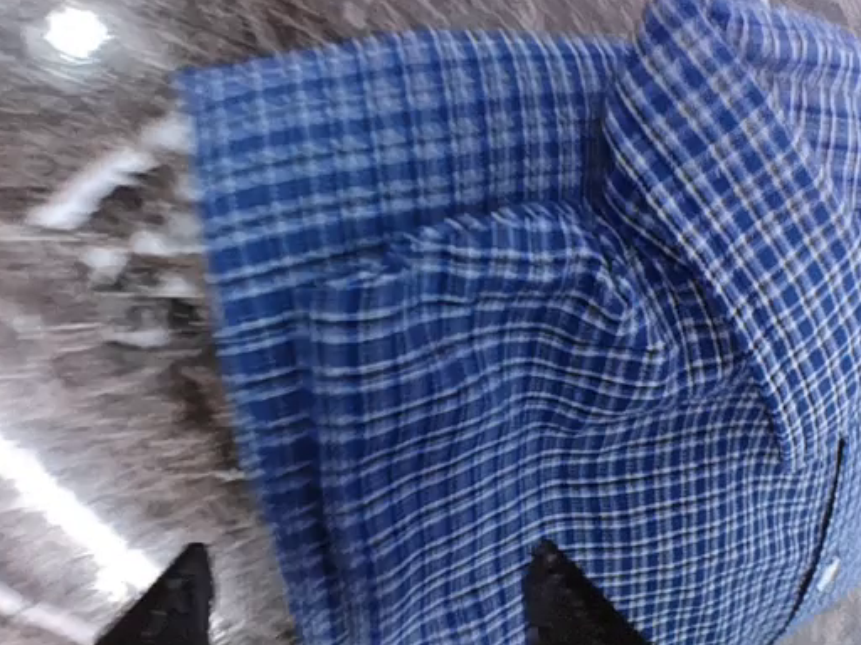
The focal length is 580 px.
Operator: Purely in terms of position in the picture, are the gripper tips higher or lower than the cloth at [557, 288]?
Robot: Lower.
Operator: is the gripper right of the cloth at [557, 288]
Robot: No.
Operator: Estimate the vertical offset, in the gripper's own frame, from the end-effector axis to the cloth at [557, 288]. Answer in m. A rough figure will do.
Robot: 0.04 metres up.
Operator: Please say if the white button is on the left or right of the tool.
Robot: Right.
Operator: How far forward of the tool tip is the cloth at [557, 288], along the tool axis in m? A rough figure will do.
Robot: 0.03 metres.
